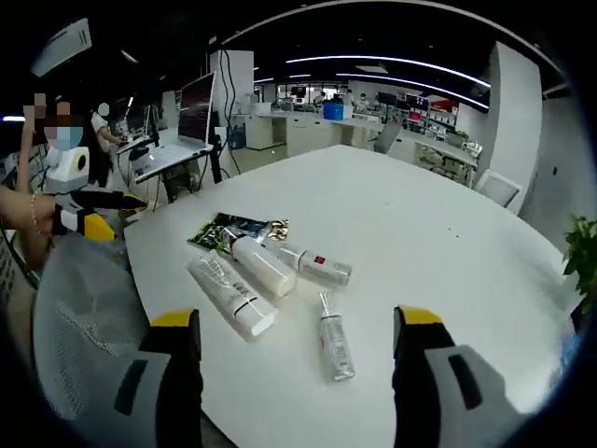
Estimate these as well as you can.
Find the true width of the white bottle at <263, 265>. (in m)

0.045

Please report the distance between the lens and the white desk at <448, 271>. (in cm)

30.1

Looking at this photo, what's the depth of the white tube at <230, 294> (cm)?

24.5

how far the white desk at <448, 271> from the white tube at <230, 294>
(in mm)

401

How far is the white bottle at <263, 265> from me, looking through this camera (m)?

0.282

